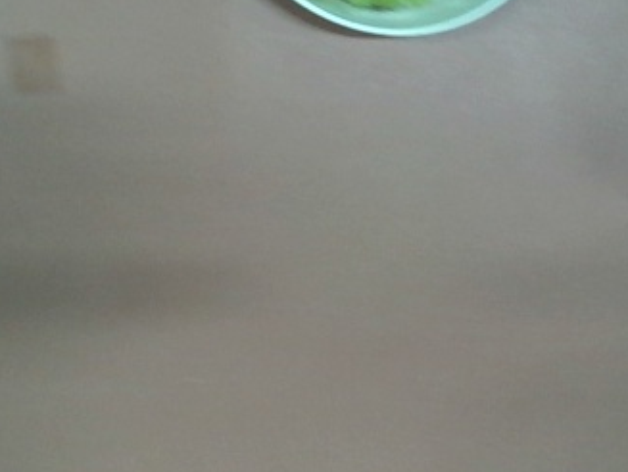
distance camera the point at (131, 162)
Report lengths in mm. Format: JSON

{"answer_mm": 422}

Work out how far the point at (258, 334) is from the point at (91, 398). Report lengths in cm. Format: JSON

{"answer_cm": 10.5}

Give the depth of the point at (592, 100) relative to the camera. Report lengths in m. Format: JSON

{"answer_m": 0.449}

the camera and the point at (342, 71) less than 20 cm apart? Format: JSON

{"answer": false}

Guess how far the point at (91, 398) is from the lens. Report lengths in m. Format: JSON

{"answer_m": 0.453}

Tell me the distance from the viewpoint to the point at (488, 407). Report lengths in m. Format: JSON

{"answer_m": 0.490}

